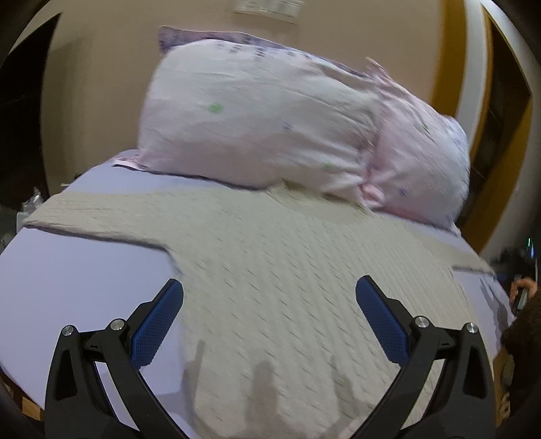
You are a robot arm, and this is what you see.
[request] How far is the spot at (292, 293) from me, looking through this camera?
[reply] roughly 20.0 centimetres
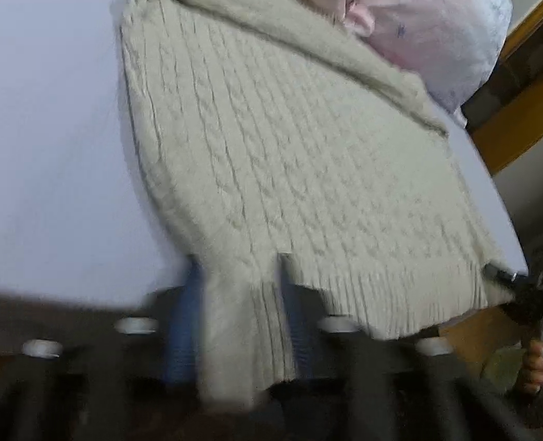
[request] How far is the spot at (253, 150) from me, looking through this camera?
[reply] roughly 17.5 centimetres
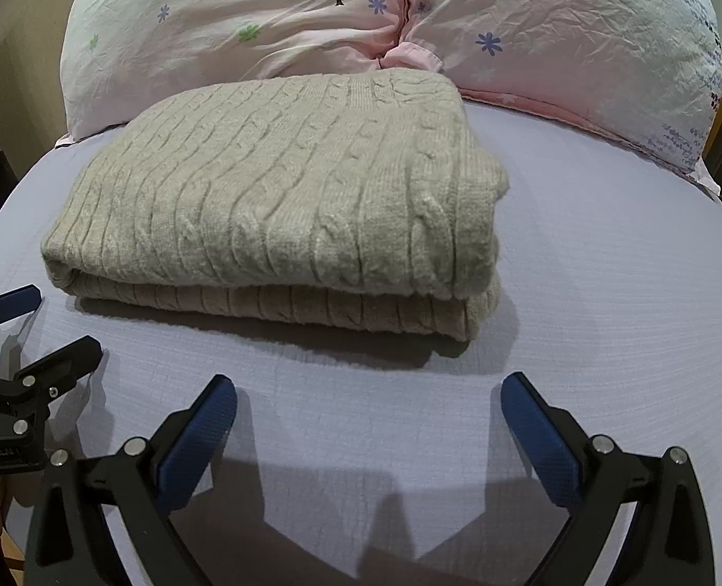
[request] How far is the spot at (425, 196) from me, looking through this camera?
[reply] roughly 8.7 centimetres
